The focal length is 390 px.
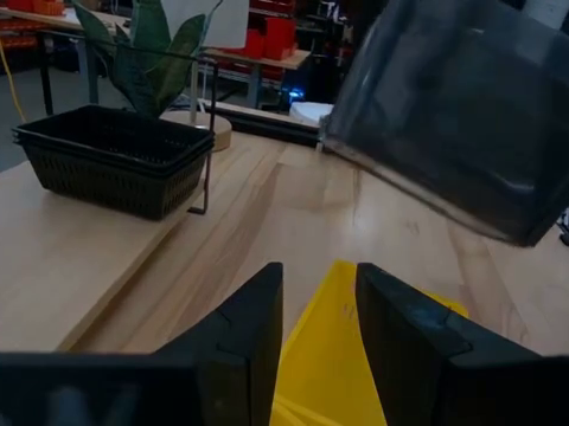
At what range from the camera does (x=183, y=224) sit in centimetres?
46.5

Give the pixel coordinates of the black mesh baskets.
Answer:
(110, 154)

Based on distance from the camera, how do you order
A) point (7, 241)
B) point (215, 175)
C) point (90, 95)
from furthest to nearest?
point (90, 95)
point (215, 175)
point (7, 241)

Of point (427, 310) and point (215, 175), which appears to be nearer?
point (427, 310)

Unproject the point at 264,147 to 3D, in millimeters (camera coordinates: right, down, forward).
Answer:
(-38, -129, 758)

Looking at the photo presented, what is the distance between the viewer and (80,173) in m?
0.38

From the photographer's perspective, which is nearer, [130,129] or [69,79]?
[130,129]

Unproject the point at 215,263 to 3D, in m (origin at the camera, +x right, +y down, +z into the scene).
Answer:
(-0.074, 0.054, 0.409)

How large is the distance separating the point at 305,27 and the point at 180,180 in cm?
289.3

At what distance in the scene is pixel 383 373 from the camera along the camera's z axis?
0.08m

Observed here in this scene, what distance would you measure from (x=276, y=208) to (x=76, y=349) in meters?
0.31

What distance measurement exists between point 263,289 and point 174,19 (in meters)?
0.54

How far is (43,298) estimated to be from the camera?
0.29m

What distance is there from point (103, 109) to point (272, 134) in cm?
38.4

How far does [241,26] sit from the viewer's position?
609 millimetres

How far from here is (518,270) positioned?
497 mm

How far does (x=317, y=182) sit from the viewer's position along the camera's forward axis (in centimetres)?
64.5

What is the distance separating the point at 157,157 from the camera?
49.6 centimetres
